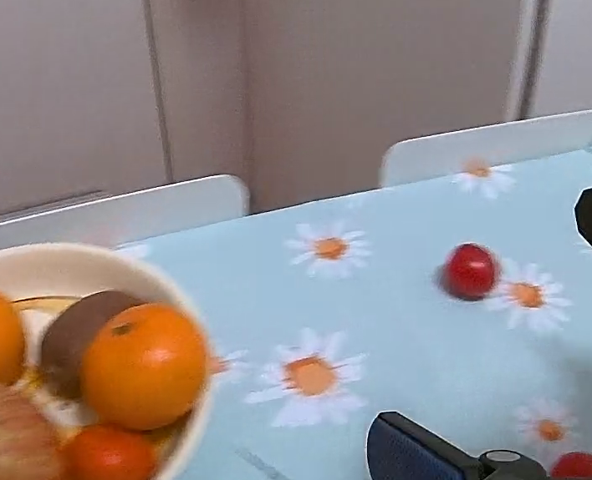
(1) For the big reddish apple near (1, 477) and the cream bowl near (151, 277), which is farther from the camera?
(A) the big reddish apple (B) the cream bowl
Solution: B
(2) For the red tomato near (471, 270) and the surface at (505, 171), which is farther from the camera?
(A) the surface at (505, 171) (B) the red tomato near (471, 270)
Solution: A
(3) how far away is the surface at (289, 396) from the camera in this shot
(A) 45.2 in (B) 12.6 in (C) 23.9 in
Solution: B
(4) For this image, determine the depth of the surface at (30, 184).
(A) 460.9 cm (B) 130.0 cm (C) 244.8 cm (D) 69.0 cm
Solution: B
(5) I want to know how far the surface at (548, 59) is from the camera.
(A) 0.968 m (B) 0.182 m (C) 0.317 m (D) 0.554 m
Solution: D
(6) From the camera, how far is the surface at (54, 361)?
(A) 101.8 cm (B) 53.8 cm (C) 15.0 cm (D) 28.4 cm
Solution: D
